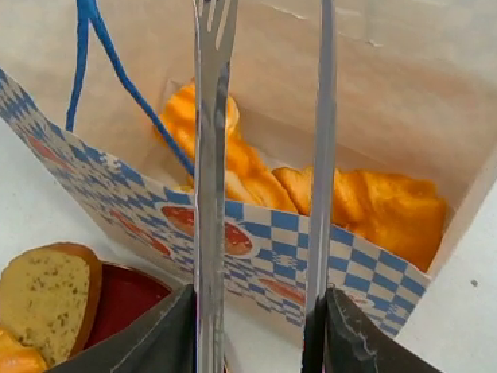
> A crop window starts centred on the image; to move it farther from the bag at x=445, y=63, should it slide right or left?
left
> Suppose the image is cut down the middle and the two halves trade places. Would the slice at x=49, y=290 then sit in the left-hand half?
no
> Would rotating the camera to the right push the bag at x=445, y=63 further from the centre of view?
no
